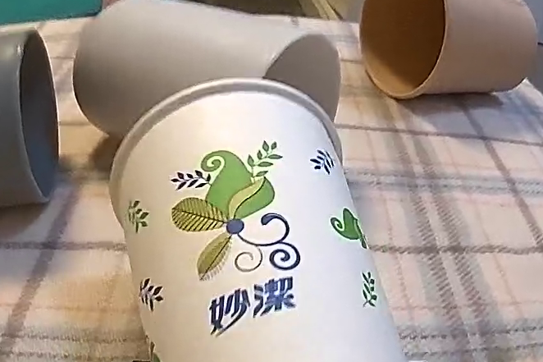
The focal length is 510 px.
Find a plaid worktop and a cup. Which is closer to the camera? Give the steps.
Plaid worktop: at (503, 258), depth ≈ 19.2 cm
Cup: at (258, 274), depth ≈ 9.5 cm
Comparison: 9.5 < 19.2
Answer: cup
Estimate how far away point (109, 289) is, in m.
0.164
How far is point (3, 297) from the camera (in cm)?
15.6
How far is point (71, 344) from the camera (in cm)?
14.6
